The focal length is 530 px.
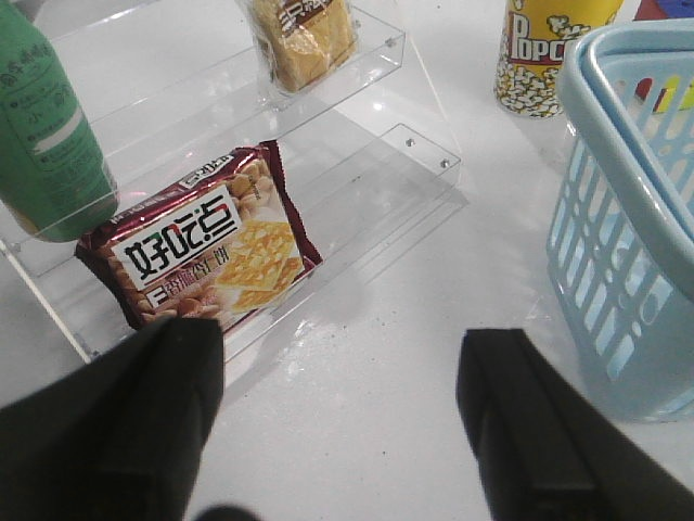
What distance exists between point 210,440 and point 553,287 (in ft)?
0.955

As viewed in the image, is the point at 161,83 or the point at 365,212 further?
the point at 161,83

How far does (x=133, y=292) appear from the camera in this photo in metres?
0.335

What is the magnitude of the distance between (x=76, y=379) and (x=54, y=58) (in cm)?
26.5

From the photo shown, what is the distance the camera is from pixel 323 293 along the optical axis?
1.456ft

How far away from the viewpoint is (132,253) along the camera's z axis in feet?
1.064

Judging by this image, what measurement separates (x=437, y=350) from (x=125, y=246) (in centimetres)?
23.5

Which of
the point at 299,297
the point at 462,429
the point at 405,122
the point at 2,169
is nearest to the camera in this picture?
the point at 2,169

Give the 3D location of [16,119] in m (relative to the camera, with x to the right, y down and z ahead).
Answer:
(-0.173, -0.061, 0.280)

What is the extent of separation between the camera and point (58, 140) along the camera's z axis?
303 millimetres

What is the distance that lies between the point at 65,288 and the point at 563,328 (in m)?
0.406

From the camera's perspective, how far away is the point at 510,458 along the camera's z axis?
0.079 m

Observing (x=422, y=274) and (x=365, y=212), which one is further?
(x=365, y=212)

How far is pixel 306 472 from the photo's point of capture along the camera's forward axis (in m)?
0.355

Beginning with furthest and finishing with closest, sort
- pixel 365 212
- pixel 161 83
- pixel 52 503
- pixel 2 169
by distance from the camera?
pixel 161 83, pixel 365 212, pixel 2 169, pixel 52 503

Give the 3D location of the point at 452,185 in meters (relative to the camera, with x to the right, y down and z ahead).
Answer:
(0.103, -0.050, 0.522)

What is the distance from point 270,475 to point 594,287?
0.251 m

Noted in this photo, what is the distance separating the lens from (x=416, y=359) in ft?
1.322

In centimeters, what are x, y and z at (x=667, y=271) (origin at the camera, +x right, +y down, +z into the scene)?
(14.4, 1.6, 24.1)

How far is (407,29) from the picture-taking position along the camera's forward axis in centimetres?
71.4

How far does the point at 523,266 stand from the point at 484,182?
4.10 inches

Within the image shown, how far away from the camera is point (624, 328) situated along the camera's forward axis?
0.332m

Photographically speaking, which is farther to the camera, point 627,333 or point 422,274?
point 422,274
